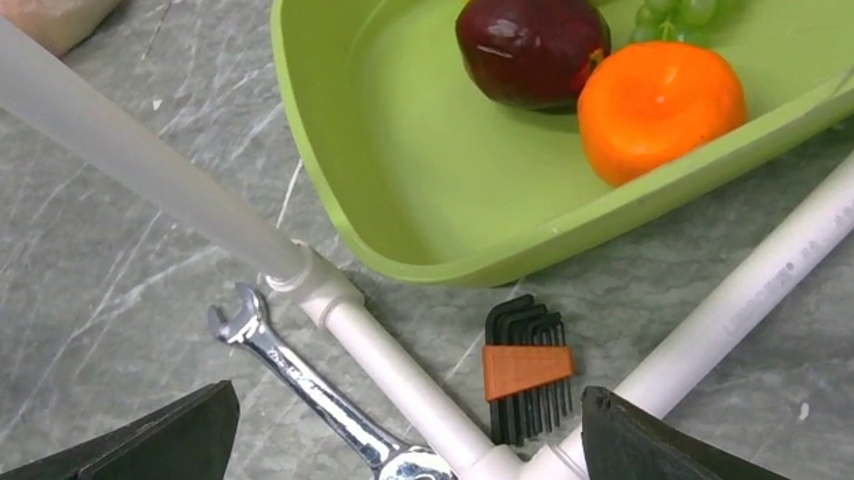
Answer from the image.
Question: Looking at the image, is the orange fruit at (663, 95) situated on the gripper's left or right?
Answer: Right

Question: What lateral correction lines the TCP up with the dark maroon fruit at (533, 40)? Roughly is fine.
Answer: 6 centimeters to the right

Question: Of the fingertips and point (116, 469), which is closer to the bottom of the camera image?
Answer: Point (116, 469)

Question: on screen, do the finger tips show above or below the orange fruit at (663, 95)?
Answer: Below

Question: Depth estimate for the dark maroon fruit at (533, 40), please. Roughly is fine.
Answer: 32 centimeters

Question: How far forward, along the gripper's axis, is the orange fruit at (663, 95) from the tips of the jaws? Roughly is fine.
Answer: 19 centimeters

